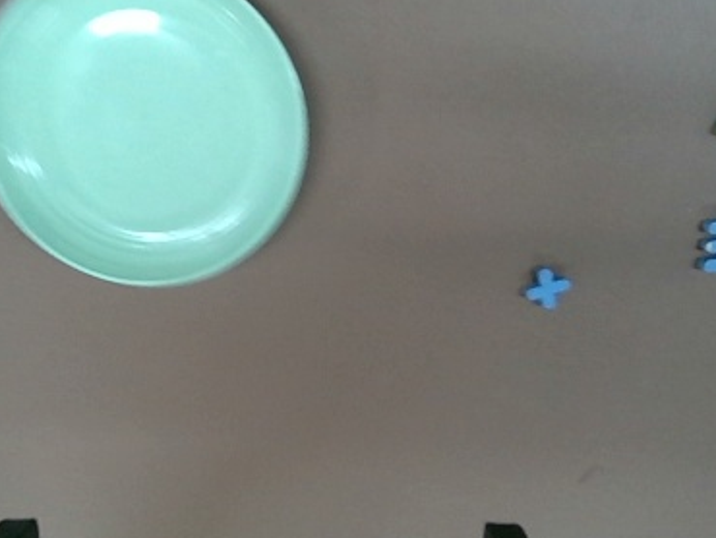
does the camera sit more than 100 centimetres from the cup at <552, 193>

not found

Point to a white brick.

not visible

Locate the green plate with one point.

<138, 120>

